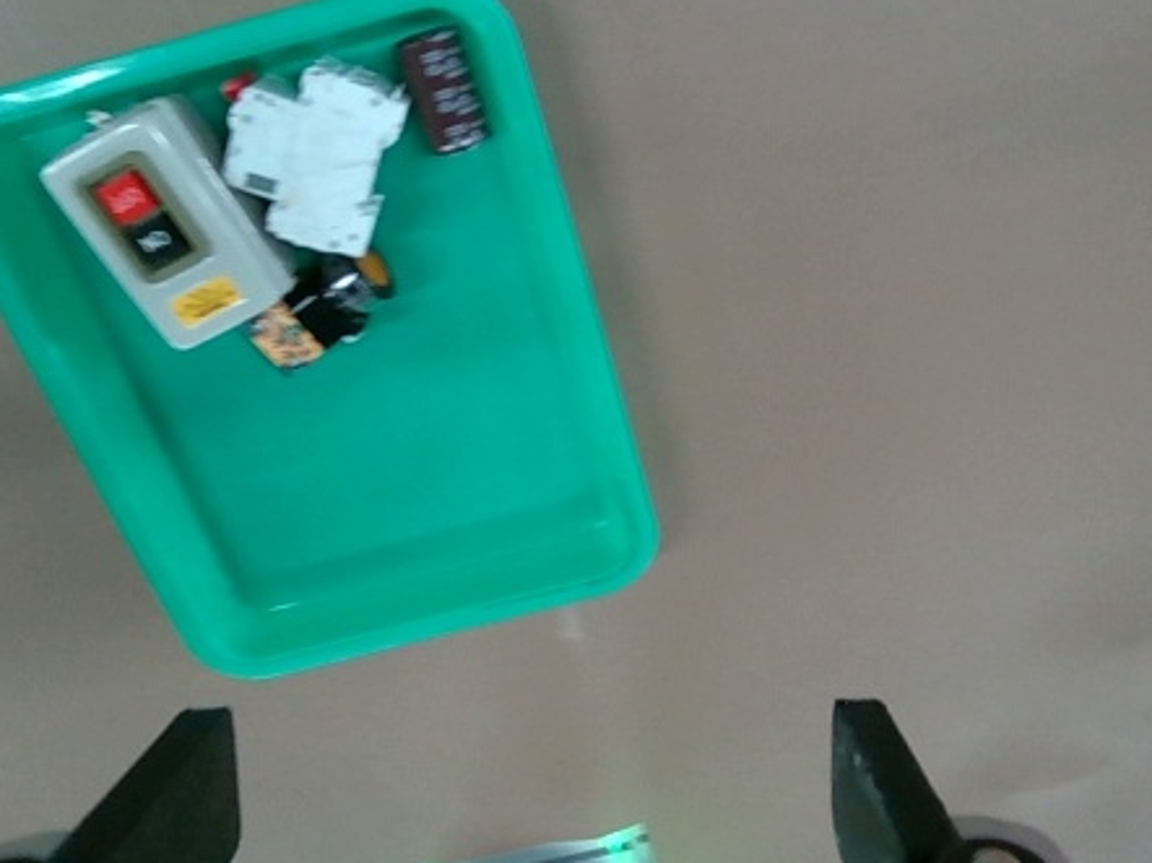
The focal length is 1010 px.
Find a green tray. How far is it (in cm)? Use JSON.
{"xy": [417, 487], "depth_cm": 54.7}
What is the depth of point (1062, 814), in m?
0.706
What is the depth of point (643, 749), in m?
0.646
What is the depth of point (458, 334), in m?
0.510
